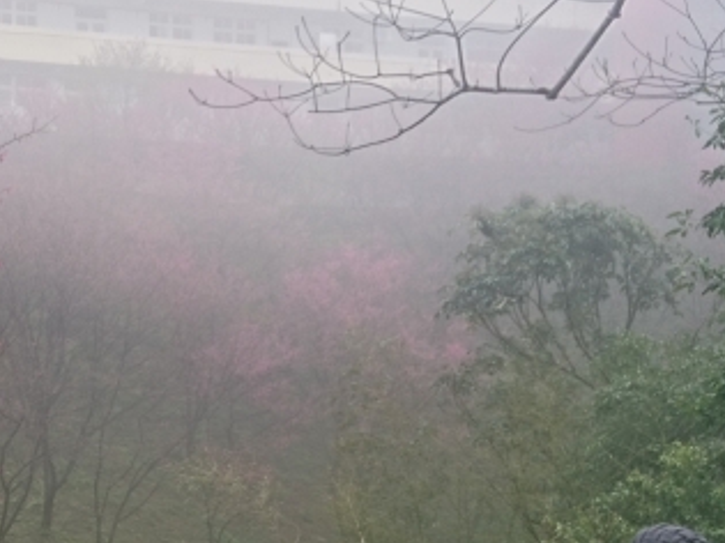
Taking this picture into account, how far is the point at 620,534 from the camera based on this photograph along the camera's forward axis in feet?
31.9

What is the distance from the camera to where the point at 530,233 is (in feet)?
66.6

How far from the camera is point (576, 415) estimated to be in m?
15.2

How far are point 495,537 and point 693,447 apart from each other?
3.07 metres

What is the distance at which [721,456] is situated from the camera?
11.4 m

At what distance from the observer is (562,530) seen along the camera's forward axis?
29.0 feet

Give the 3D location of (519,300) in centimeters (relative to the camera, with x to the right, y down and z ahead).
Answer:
(203, 40, 2038)

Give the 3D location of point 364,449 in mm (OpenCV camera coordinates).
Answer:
(-9, 1724, 14209)

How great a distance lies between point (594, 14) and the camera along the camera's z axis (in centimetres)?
4354

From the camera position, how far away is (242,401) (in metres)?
27.0

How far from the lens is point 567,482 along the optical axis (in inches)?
519

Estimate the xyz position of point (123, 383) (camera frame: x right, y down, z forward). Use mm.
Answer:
(-4275, 2003, 25625)

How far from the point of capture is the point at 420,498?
13.2 meters
